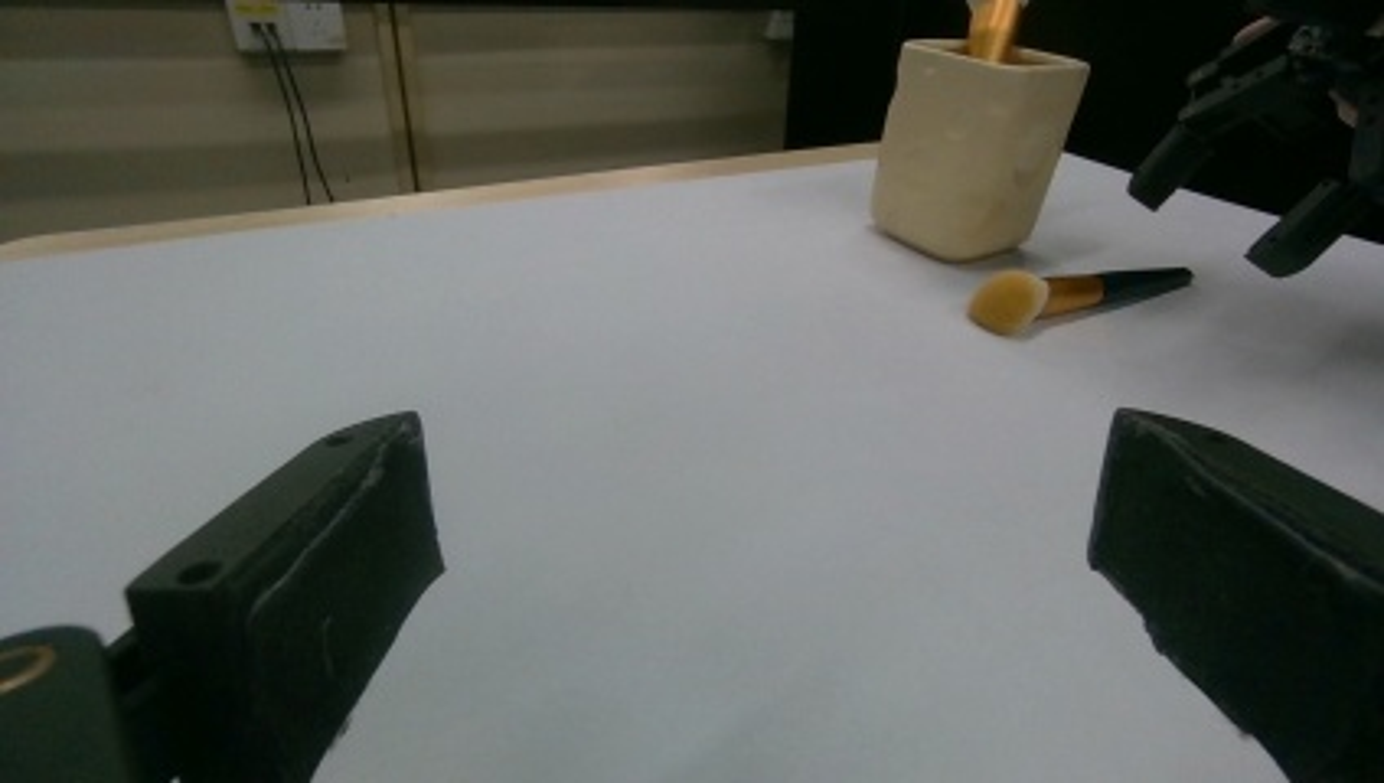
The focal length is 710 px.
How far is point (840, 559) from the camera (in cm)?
21.6
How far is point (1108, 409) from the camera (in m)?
0.299
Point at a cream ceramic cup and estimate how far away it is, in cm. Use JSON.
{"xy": [977, 122], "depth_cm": 36.9}
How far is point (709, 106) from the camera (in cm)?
173.9
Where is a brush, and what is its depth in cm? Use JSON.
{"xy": [1020, 298], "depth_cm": 34.0}
